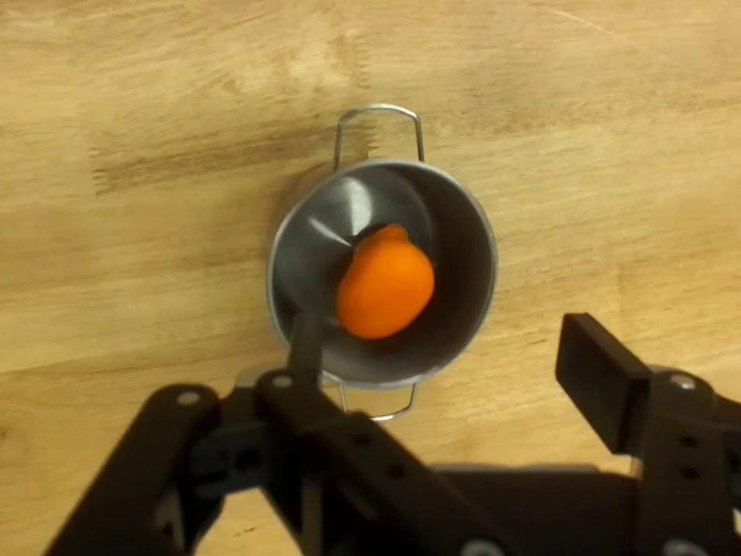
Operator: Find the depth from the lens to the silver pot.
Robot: That's 25.7 centimeters.
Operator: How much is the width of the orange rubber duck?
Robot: I'd estimate 5.1 centimeters.
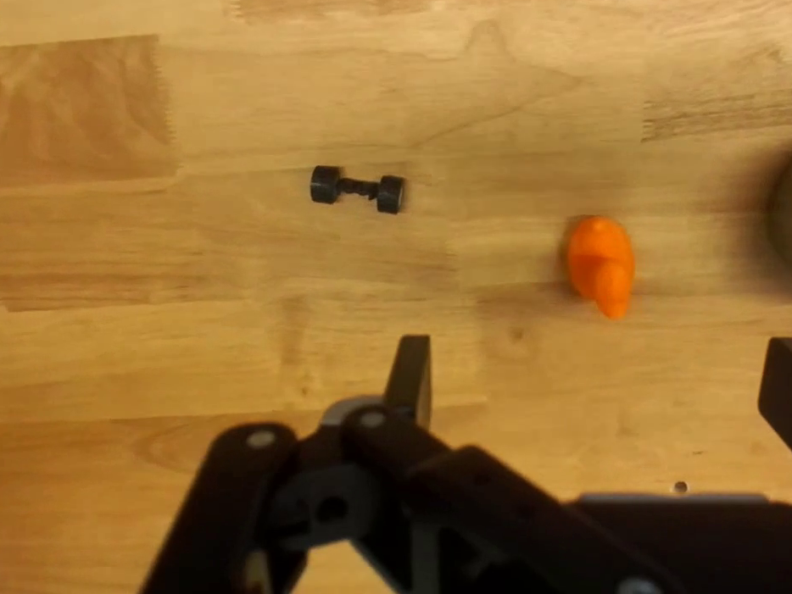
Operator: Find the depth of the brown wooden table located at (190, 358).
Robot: That's 40.1 centimeters.
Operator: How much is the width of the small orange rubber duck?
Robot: I'd estimate 3.8 centimeters.
